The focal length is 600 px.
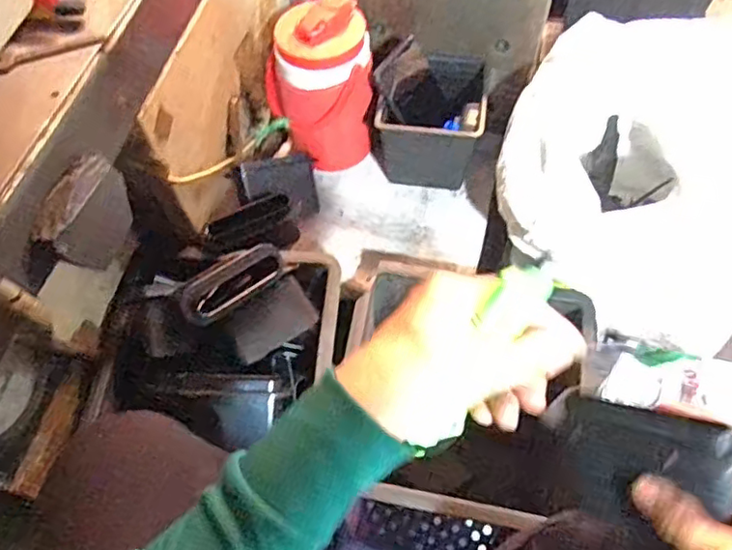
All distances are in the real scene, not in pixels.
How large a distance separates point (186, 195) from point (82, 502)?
42.4 centimetres

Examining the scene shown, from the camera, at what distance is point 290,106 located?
29.65 inches

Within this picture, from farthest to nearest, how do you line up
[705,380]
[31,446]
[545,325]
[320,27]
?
[705,380] → [320,27] → [31,446] → [545,325]

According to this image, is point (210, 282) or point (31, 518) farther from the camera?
point (31, 518)

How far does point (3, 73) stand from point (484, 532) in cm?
74.1

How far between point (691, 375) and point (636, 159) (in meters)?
0.365

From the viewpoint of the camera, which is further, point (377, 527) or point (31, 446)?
point (377, 527)

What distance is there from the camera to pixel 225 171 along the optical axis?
0.767 metres

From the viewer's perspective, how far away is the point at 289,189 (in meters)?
0.823

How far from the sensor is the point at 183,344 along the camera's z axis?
63.9 cm

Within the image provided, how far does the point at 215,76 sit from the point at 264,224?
0.182m

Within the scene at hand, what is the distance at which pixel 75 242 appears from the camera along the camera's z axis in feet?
1.552

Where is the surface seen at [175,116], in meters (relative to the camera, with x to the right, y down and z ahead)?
(-0.200, -0.166, 0.626)

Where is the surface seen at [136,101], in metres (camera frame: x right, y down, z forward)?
(-0.213, -0.161, 0.551)

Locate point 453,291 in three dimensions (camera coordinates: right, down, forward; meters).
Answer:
(0.045, 0.008, 0.312)

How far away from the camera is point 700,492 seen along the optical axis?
1.123 ft

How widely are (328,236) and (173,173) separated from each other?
237 mm

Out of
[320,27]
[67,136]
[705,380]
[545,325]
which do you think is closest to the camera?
[545,325]

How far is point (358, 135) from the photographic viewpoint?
79.8 centimetres

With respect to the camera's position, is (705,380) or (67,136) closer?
(67,136)

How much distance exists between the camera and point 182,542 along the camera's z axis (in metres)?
0.305

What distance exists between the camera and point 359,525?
818 millimetres

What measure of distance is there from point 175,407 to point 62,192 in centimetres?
26.3
